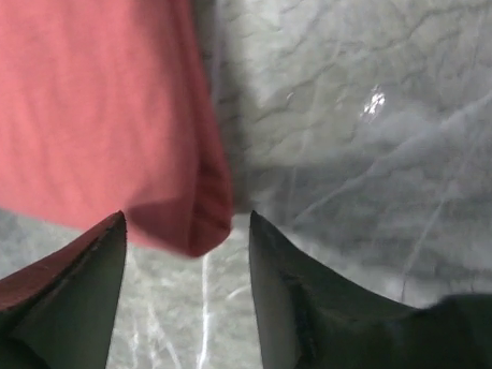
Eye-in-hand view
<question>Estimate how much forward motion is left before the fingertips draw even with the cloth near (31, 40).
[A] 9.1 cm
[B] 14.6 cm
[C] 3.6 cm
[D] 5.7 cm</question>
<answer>D</answer>
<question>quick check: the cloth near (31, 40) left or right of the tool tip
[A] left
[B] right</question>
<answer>A</answer>
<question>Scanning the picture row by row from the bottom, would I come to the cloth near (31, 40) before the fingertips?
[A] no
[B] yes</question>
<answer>A</answer>
